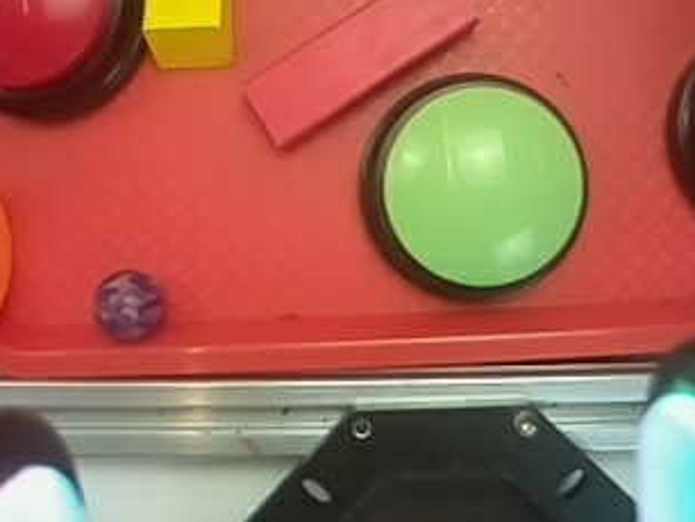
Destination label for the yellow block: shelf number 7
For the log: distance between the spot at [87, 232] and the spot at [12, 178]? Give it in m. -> 0.038 metres
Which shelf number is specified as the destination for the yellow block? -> The yellow block should go to shelf number 7.
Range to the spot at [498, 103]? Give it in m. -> 0.266 metres
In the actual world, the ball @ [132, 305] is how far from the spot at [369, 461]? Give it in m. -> 0.104 metres
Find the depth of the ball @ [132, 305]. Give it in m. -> 0.281 metres
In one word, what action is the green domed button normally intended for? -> Pressing
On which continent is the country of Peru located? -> South America
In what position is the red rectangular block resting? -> Lying flat
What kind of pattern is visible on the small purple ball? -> The small purple ball has a swirled, marbled pattern.
